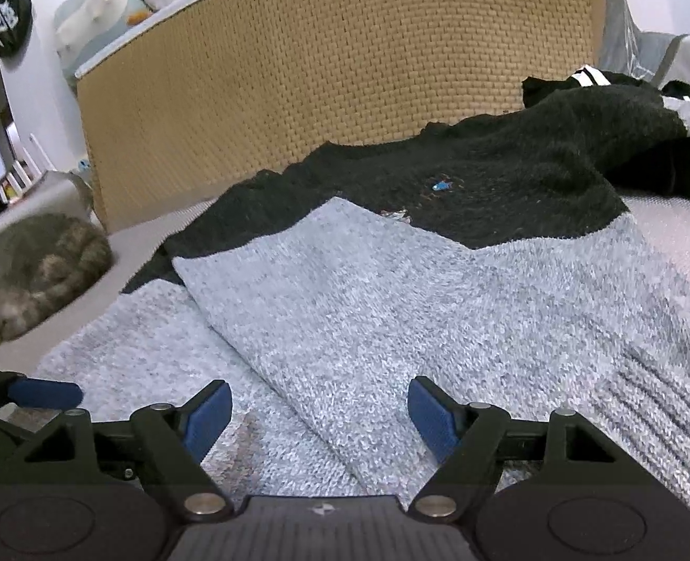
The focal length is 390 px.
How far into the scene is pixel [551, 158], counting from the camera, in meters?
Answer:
The camera is 0.318 meters from pixel [551, 158].
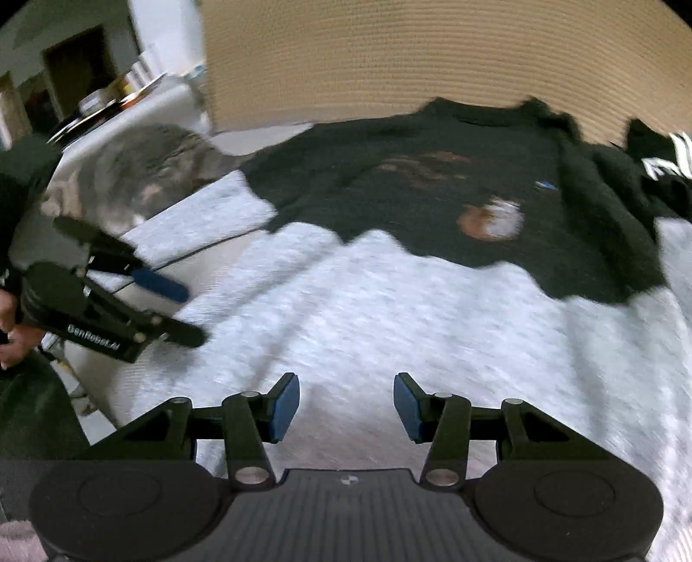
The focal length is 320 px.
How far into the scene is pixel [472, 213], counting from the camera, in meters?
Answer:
The camera is 0.290 meters from pixel [472, 213].
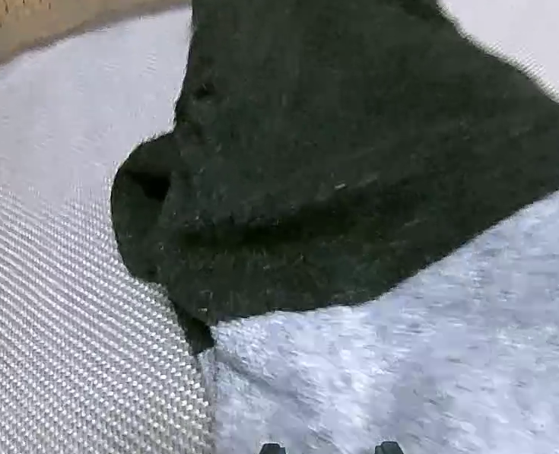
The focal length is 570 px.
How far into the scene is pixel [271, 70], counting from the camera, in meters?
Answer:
The camera is 0.270 meters from pixel [271, 70].
